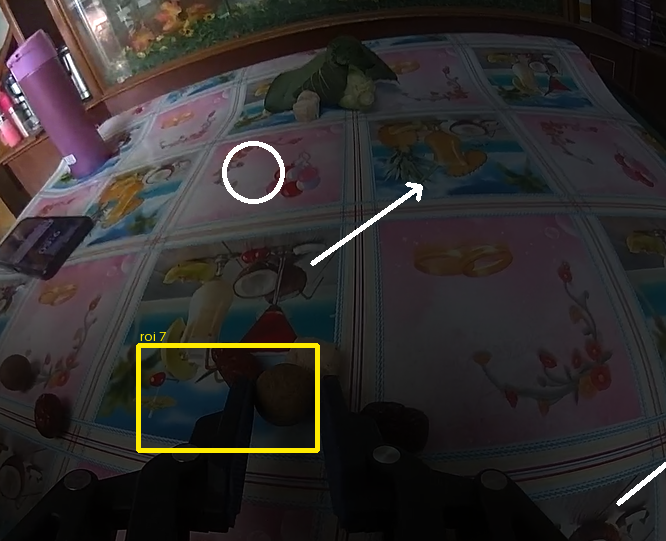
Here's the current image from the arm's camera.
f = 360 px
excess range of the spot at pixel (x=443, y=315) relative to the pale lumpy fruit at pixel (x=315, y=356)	2cm.
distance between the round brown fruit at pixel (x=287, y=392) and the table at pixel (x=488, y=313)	10cm.
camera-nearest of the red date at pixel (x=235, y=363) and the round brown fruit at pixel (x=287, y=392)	The round brown fruit.
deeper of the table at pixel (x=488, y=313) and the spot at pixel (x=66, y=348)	The spot at pixel (x=66, y=348).
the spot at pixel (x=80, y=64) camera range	97cm.
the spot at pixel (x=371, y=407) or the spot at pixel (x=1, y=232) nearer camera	The spot at pixel (x=371, y=407).
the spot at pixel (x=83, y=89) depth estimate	113cm.
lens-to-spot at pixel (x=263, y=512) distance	11cm.
